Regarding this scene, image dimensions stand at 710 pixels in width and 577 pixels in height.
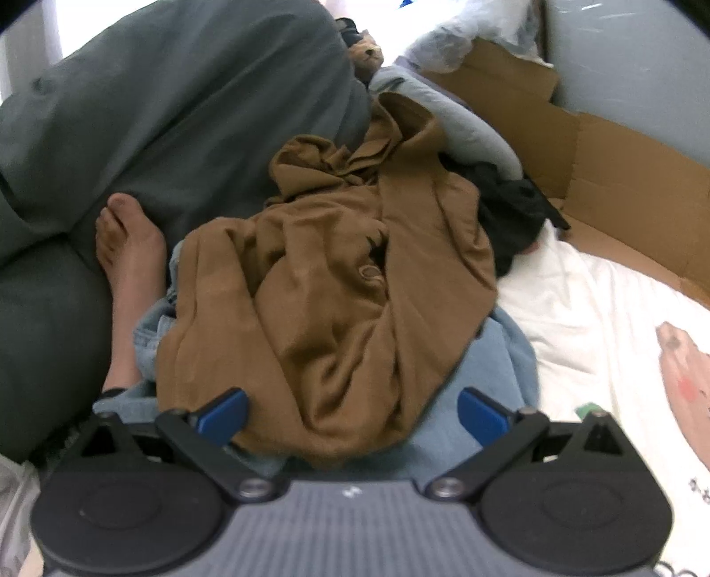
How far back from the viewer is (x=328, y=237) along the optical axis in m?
0.256

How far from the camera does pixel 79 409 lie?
244 mm

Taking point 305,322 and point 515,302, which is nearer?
point 305,322

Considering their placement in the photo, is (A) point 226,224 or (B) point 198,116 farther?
(B) point 198,116

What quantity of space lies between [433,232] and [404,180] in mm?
76

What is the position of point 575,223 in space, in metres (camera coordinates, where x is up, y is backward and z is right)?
(0.168, -0.502, 0.425)

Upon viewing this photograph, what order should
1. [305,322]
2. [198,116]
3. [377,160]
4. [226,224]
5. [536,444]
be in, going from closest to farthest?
[536,444]
[305,322]
[226,224]
[198,116]
[377,160]

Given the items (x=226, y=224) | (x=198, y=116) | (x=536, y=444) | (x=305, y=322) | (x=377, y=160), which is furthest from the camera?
(x=377, y=160)

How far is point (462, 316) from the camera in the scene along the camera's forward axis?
0.268 m

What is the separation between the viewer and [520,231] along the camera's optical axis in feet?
1.119

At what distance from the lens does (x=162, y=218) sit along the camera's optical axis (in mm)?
292

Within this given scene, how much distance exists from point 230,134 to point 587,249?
1.828 ft

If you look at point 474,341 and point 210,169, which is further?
point 210,169

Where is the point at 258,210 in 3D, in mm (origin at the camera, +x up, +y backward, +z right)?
(114, -346, -106)

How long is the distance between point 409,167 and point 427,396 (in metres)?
0.274

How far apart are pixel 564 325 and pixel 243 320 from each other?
316 millimetres

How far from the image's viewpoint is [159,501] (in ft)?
0.157

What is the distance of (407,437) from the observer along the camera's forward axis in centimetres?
19.7

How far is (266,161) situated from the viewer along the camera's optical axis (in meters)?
0.337

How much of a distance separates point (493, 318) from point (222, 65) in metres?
0.390

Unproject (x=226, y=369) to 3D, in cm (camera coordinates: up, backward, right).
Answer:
(-3.1, -16.2, -6.6)

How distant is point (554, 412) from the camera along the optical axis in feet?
0.793

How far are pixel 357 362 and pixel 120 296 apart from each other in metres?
0.243
